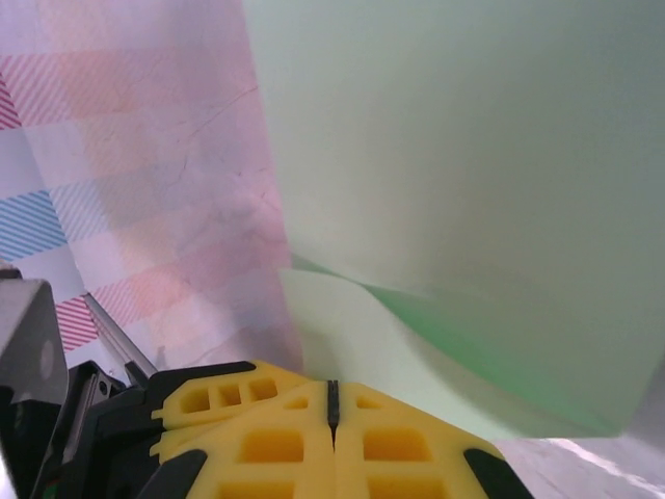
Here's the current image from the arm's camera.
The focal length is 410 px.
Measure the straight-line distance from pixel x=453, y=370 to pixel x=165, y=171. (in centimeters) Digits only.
16.7
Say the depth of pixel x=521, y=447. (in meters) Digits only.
0.100
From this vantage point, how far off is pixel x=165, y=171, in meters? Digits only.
0.205
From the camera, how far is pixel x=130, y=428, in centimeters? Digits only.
13.2
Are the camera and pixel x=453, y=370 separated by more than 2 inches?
Yep
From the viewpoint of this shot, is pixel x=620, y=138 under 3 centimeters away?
Nope
